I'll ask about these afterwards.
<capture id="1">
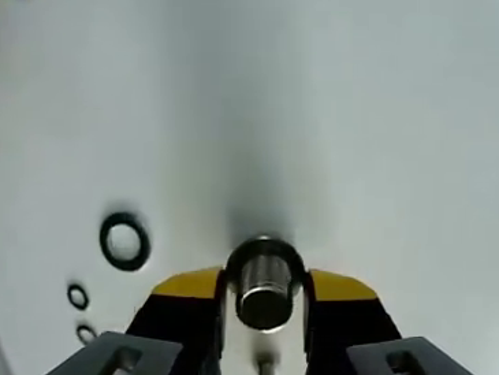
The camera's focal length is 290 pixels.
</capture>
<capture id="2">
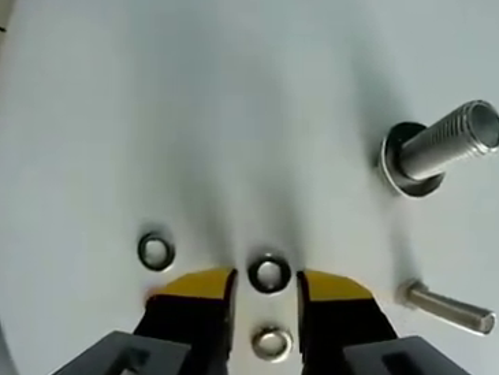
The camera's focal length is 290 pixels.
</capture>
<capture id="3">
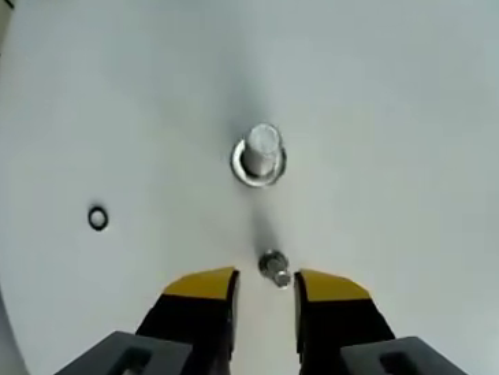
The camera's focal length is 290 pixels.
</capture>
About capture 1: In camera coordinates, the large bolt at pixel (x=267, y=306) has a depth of 9 cm.
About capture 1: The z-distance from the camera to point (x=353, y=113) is 15 cm.
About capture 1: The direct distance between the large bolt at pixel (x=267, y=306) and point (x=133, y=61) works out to 16 cm.
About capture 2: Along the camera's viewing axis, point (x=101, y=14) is 15 cm out.
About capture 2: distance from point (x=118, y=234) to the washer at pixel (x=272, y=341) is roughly 9 cm
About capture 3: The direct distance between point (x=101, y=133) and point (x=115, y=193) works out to 5 cm.
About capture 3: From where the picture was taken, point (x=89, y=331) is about 19 cm away.
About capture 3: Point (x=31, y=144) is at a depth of 20 cm.
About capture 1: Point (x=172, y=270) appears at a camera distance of 16 cm.
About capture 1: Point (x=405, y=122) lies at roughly 15 cm from the camera.
